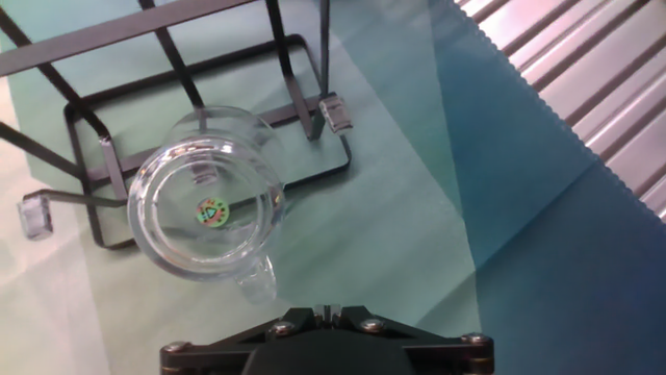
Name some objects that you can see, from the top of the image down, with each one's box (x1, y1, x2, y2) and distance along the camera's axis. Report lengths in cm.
black metal rack: [0, 0, 341, 250], 36.5 cm
clear glass mug: [128, 107, 285, 303], 22.3 cm

